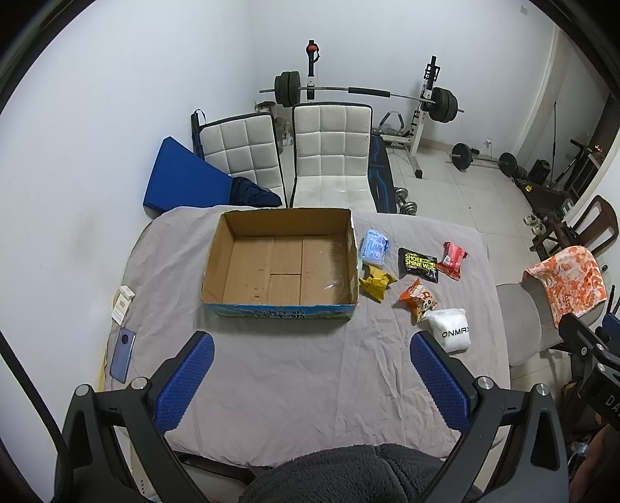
Question: The spot at (274, 230) or the spot at (433, 172), which one's closer? Return JSON.
Answer: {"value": "spot at (274, 230)"}

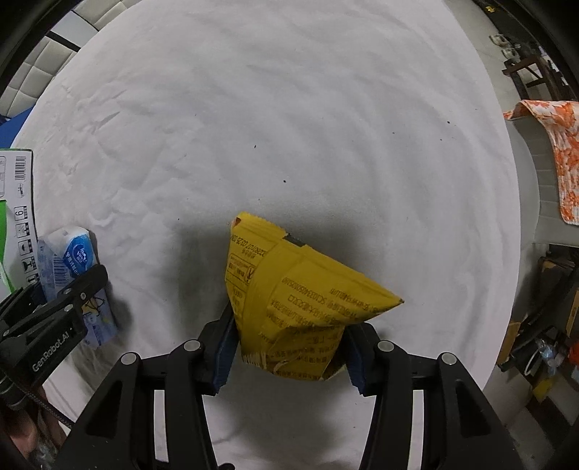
Question: The spot at (146, 303) or the spot at (365, 340), which one's closer? Return JSON.
Answer: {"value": "spot at (365, 340)"}

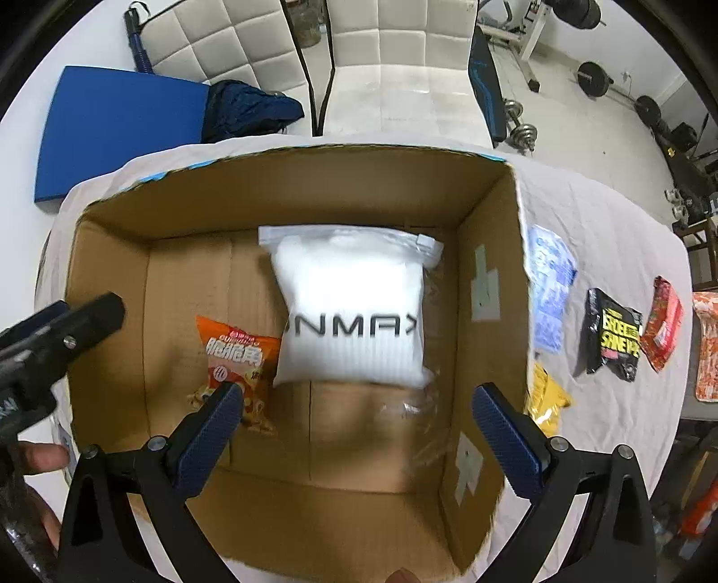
Question: The spot at (545, 411) or the spot at (396, 105), which one's closer? Return JSON.
Answer: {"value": "spot at (545, 411)"}

